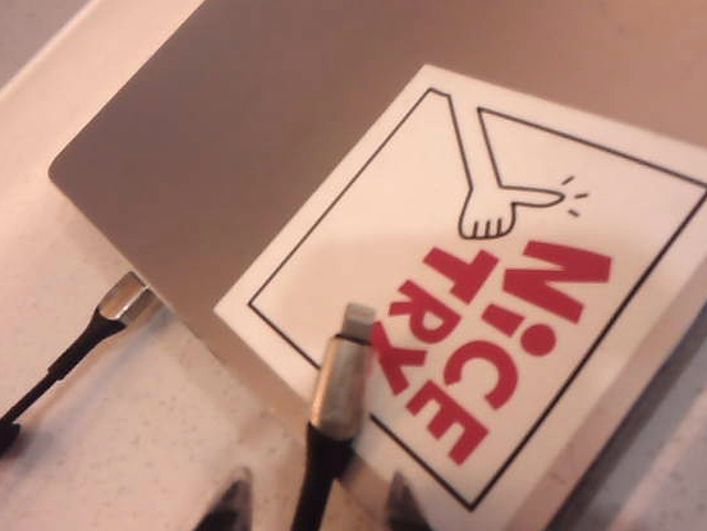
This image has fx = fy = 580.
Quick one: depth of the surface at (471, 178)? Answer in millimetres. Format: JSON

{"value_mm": 137}

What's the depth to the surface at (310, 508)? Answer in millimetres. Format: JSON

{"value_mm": 115}

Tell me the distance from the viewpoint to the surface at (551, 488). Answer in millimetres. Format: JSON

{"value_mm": 97}

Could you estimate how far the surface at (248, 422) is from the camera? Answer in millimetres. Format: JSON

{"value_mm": 158}

